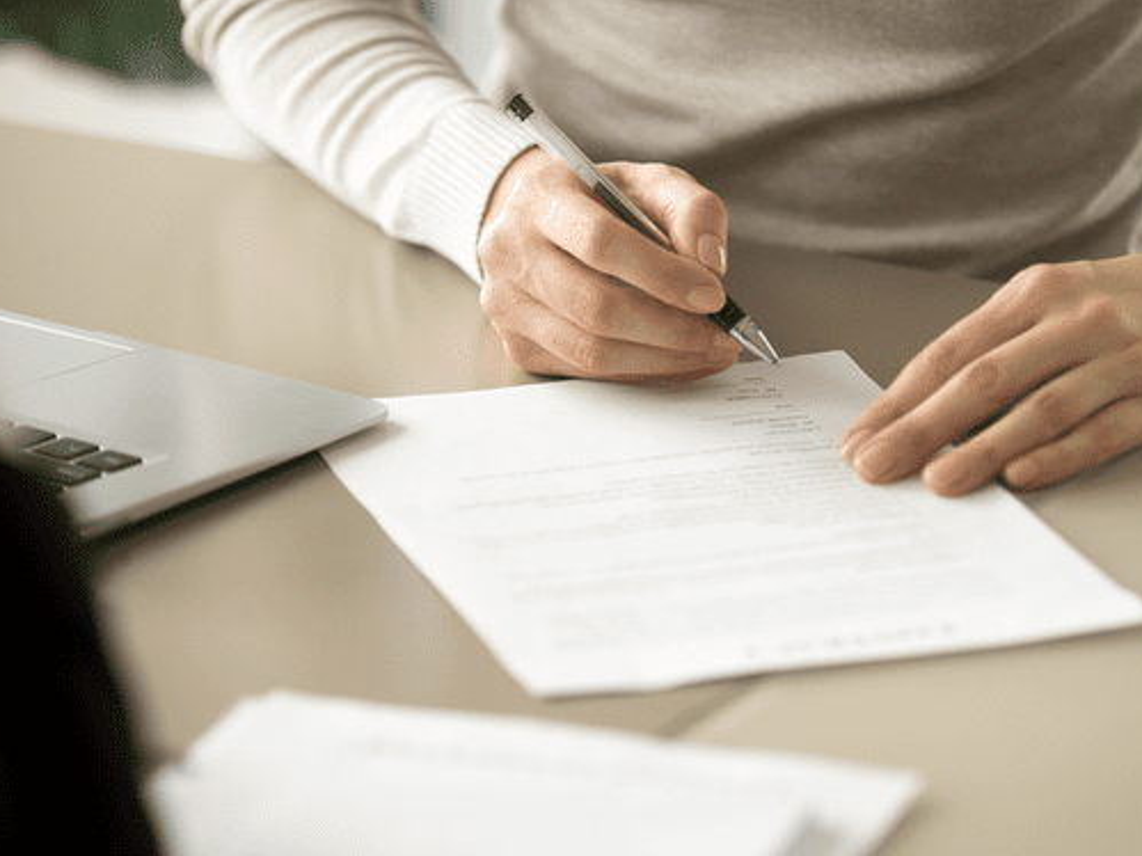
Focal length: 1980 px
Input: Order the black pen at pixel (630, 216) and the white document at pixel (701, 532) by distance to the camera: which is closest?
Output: The white document, by the look of it.
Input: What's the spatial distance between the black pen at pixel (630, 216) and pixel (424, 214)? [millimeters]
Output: They're about 151 mm apart.
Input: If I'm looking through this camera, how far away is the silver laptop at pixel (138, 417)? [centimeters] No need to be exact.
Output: The depth is 73 cm.
